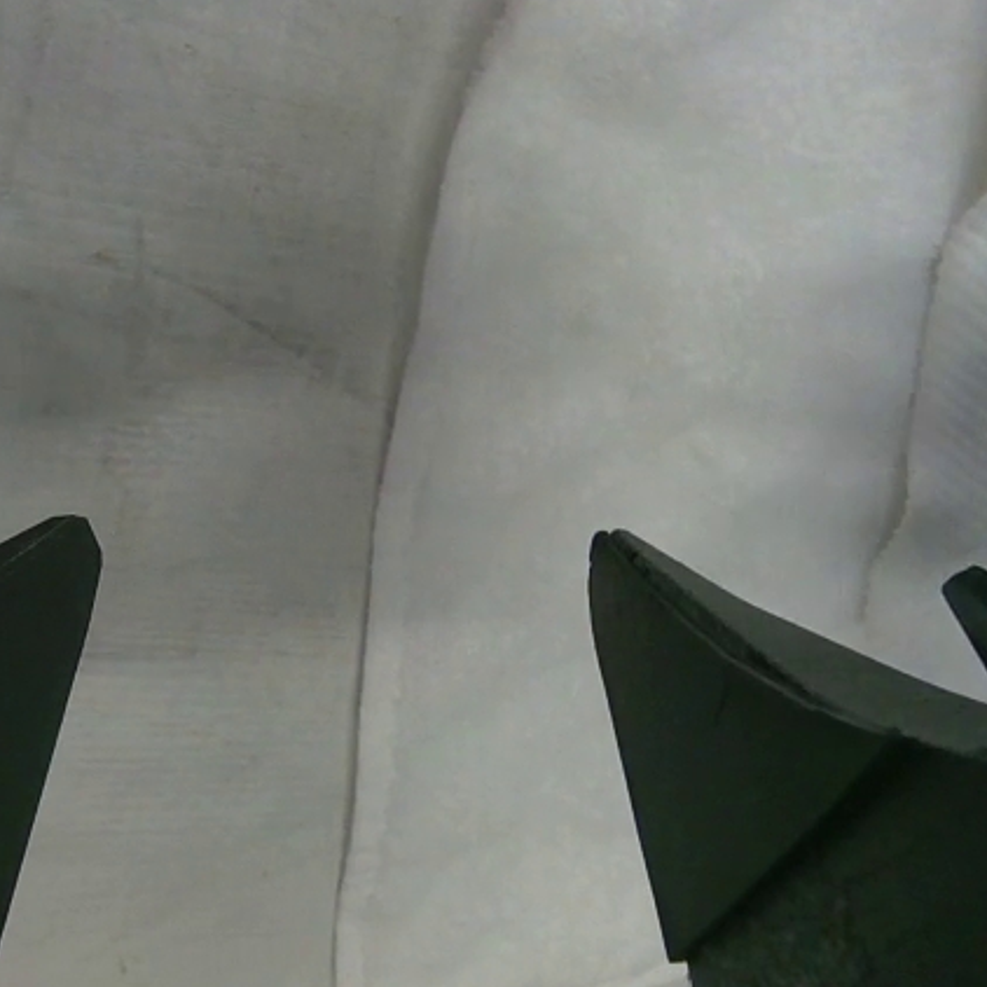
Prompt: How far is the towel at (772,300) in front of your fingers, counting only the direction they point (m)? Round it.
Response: 0.09 meters or so.

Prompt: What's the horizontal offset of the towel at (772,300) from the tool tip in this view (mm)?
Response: Best guess: 102 millimeters to the right.

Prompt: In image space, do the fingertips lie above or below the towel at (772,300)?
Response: In the 2D image, the fingertips are below the towel at (772,300).

